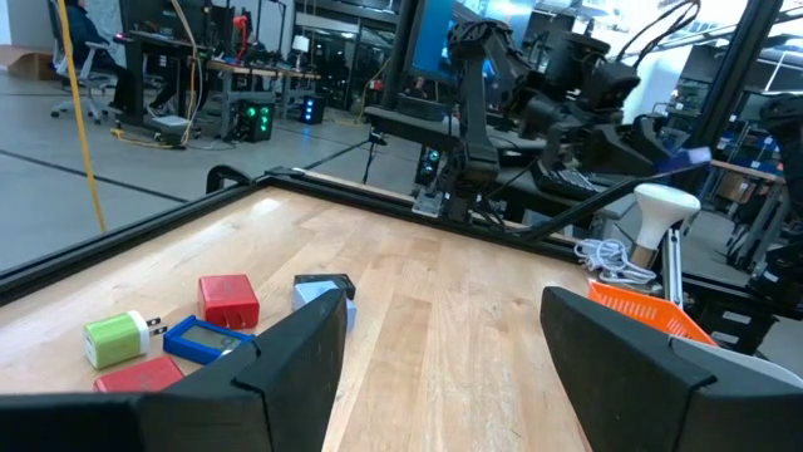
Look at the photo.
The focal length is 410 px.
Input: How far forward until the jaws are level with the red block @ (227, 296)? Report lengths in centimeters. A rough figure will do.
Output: 23
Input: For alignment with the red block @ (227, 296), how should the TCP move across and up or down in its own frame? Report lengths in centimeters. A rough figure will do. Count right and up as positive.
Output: -17, -13
